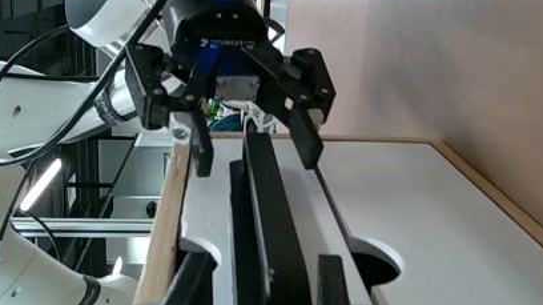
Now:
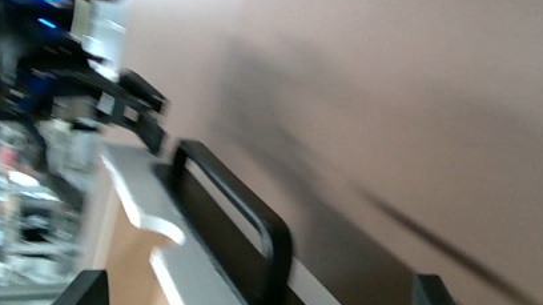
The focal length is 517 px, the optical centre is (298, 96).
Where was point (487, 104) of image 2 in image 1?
out of view
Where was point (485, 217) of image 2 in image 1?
out of view
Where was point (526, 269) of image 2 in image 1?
out of view
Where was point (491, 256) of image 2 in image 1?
out of view
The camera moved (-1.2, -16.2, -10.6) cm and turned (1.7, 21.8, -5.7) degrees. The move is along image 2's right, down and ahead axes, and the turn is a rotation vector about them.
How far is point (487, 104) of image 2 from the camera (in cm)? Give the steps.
Same point in image 1: out of view, so can't triangulate
Depth by eye ≈ 32.2 cm
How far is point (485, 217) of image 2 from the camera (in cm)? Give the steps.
Same point in image 1: out of view, so can't triangulate
Depth by eye ≈ 31.2 cm
